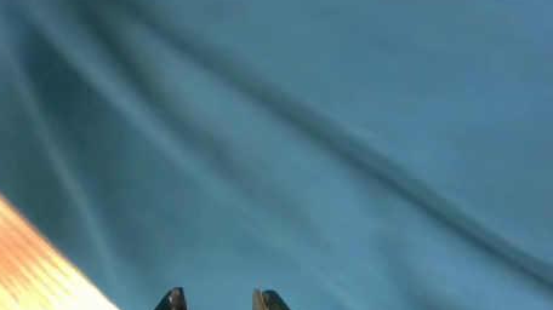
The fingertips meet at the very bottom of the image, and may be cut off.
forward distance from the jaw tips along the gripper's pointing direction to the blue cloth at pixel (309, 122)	8.9 centimetres.
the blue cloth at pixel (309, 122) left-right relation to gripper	Right.
